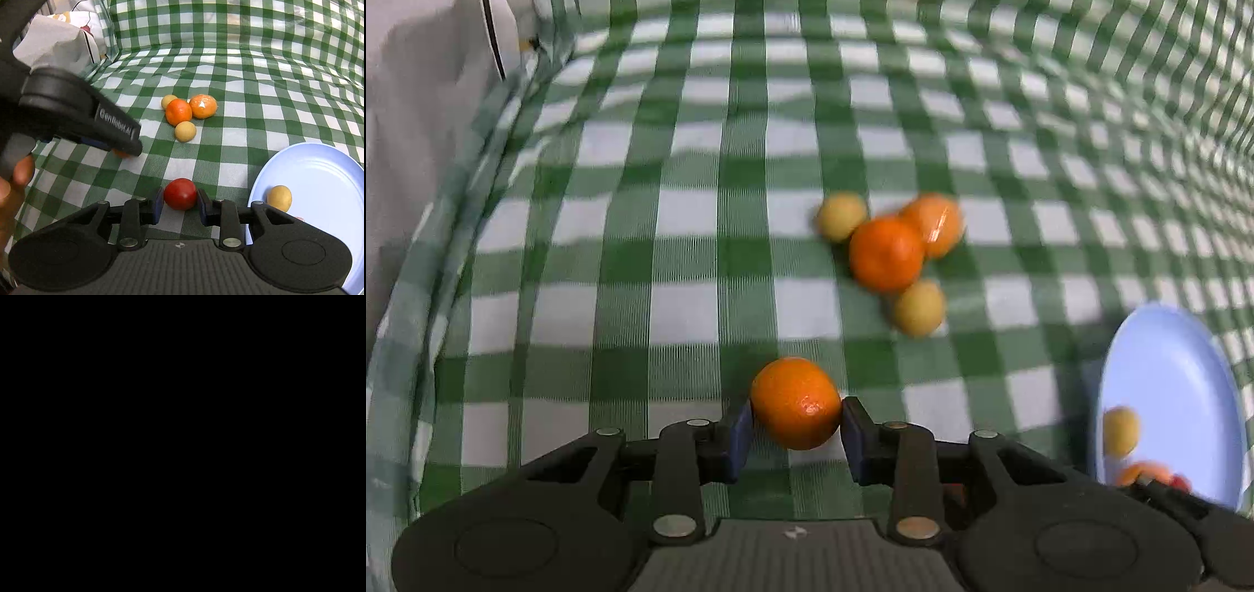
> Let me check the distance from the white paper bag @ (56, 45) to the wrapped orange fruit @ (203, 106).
A straight line from the white paper bag @ (56, 45) to the wrapped orange fruit @ (203, 106) would be 34.6 centimeters long.
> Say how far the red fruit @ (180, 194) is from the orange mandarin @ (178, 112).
Going straight from the red fruit @ (180, 194) to the orange mandarin @ (178, 112) covers 12.6 centimeters.
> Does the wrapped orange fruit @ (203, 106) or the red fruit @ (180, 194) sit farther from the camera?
Depth comparison of the wrapped orange fruit @ (203, 106) and the red fruit @ (180, 194): the farther is the wrapped orange fruit.
